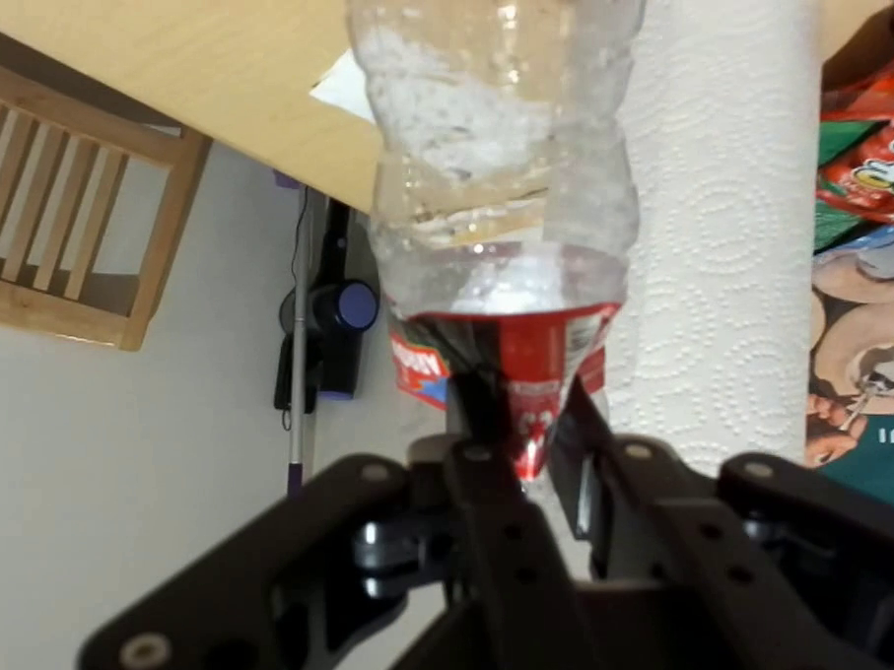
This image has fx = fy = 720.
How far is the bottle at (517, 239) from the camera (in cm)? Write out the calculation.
Physical span ≈ 5.7 cm
Opposite edges: (370, 239), (634, 239)
Span in the image = 634 − 370 = 264 px
Depth = focal length × physical span / span in the image = 720 × 5.7 / 264 = 15.5 cm
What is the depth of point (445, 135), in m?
0.151
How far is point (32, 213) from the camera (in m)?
1.118
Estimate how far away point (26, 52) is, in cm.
109.9
